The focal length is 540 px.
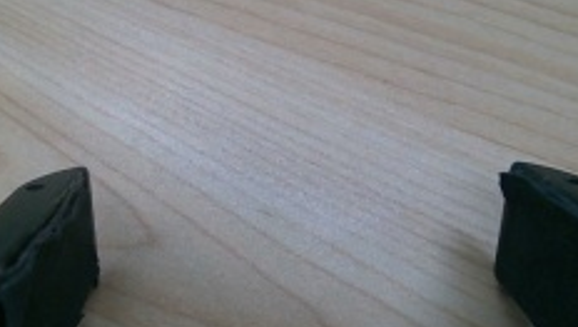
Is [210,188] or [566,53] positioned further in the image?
[566,53]

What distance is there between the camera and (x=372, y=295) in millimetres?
103

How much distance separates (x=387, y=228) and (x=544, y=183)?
35mm

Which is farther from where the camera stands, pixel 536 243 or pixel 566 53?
pixel 566 53

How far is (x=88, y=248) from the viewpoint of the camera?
0.281 ft

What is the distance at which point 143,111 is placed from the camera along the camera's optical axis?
11.9 cm

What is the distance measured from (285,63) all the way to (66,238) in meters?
0.070

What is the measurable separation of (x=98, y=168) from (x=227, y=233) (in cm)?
3.1

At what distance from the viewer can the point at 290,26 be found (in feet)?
0.438

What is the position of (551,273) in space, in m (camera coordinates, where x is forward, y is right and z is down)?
(0.078, 0.036, 0.015)

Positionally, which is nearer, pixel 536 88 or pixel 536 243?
pixel 536 243

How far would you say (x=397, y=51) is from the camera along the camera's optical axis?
13.1cm

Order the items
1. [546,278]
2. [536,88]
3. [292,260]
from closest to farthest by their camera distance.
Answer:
[546,278] → [292,260] → [536,88]

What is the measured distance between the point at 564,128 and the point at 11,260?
11.3 centimetres

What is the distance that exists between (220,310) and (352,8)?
8.1 cm

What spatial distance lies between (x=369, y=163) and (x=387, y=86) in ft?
0.069

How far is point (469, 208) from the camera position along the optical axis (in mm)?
113

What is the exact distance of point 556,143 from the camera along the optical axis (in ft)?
0.398

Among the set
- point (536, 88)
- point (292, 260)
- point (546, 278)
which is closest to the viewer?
point (546, 278)

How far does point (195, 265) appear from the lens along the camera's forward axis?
0.339 ft

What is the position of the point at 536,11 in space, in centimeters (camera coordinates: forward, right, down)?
(14.0, 6.2, -3.8)

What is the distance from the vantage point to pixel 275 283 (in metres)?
0.103

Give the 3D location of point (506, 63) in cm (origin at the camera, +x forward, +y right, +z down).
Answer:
(13.1, 5.1, -2.4)
